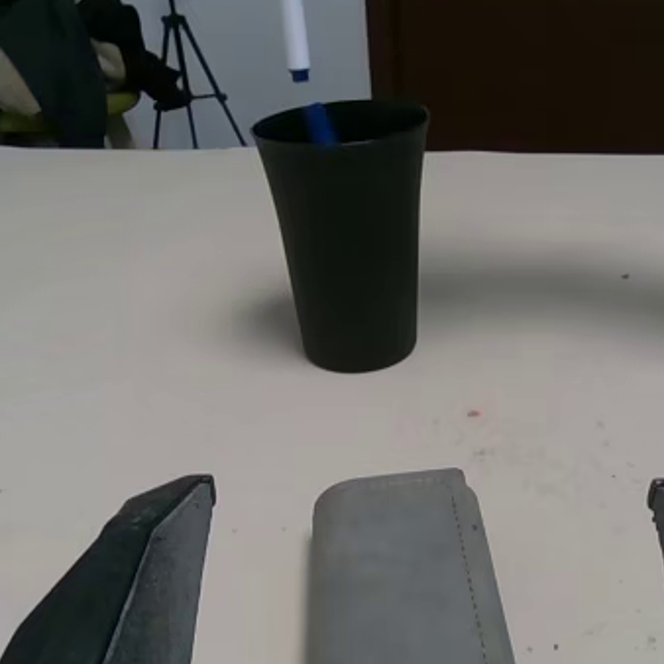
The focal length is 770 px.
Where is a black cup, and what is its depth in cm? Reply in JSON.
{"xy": [346, 230], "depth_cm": 33.5}
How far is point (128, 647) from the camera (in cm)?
8.2
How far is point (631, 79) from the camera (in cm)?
188.9
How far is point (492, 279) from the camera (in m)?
0.462
